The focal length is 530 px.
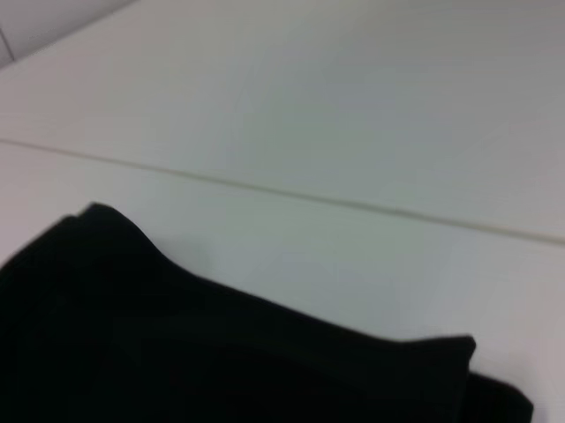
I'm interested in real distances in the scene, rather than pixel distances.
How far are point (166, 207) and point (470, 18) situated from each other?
413mm

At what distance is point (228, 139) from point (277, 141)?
0.045m

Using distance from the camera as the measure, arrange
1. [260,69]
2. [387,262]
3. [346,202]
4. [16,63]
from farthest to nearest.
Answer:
1. [16,63]
2. [260,69]
3. [346,202]
4. [387,262]

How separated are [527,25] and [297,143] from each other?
0.302m

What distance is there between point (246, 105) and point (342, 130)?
113mm

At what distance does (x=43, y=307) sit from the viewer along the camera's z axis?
0.302m

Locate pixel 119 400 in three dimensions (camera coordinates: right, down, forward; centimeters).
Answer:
(-7.7, 8.6, 24.9)

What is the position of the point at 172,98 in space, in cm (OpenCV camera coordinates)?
(-11.6, -11.6, 54.1)

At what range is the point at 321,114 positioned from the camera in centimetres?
46.4

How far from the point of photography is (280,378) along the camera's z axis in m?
0.242

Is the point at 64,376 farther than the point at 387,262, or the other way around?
the point at 387,262

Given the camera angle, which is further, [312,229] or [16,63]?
[16,63]

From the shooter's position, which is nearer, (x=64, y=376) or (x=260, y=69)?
(x=64, y=376)

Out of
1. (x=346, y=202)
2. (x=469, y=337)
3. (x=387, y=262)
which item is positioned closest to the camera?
(x=469, y=337)

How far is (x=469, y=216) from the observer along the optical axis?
32.5cm

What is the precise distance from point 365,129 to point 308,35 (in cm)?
24.9

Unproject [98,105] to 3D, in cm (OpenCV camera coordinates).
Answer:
(-19.5, -11.2, 55.6)

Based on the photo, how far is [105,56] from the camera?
2.231 feet

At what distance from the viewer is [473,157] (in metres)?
0.375

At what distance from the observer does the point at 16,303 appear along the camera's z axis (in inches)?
12.01

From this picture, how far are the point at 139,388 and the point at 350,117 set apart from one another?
0.936ft

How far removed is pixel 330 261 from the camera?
1.019 feet

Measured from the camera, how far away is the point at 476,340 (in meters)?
0.252
